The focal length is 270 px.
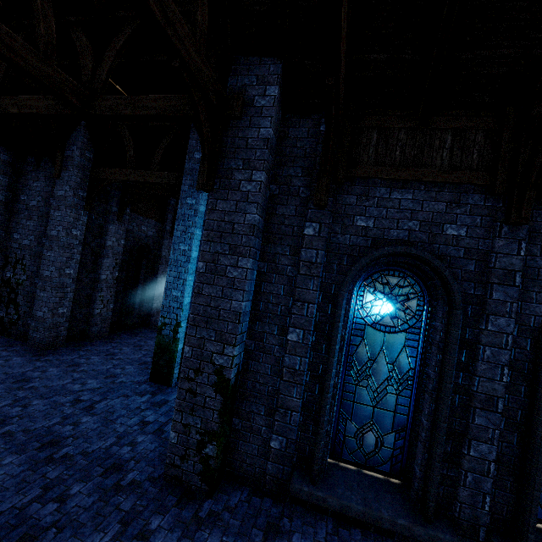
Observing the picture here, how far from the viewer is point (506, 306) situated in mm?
4172

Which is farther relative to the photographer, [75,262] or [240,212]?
[75,262]

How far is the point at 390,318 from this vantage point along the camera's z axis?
16.3 feet

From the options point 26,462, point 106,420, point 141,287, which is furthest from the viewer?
point 141,287

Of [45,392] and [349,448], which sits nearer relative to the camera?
[349,448]

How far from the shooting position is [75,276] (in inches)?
413

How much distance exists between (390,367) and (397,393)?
17.8 inches

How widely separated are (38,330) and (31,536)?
822 cm

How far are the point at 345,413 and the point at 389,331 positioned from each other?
68.5 inches

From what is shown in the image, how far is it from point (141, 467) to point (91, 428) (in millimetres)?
1753

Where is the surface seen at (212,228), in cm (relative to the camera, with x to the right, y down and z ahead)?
(-107, -78, 492)

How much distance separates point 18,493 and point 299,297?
5.35 meters

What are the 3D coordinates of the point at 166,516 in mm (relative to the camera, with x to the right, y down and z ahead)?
(-1616, 3788, 4188)

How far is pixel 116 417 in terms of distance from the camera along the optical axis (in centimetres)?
650

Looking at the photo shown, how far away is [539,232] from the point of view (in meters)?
4.19

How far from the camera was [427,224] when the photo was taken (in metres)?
4.56

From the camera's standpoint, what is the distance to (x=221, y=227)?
488 centimetres

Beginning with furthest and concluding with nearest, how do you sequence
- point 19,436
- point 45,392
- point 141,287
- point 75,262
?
point 141,287
point 75,262
point 45,392
point 19,436

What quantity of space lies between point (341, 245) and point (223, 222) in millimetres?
2170

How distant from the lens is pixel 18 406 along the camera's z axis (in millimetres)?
6293

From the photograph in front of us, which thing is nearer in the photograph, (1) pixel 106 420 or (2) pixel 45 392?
(1) pixel 106 420

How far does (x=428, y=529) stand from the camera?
398 cm

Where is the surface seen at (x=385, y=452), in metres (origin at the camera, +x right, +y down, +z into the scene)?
(2.06, 3.25, 4.86)
